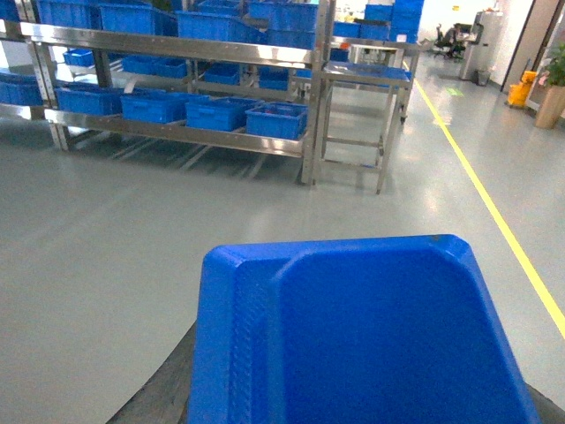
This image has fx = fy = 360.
I want the one farther from the camera, point <208, 38> or point <154, 382>. -> point <208, 38>
Depth to point <47, 105>, please. (in meters) -> 2.55 m
For point <321, 24> and point <42, 67>, whose distance to the camera is larger? -> point <42, 67>
Between point <208, 38> and point <154, 382>, what's the distance in meters? -> 2.39 m
Checking: how far is point <56, 18> from point <42, 67> in meters? -> 0.41 m
Can you tell how far point <192, 32> is from the camera in meters? -> 2.12 m
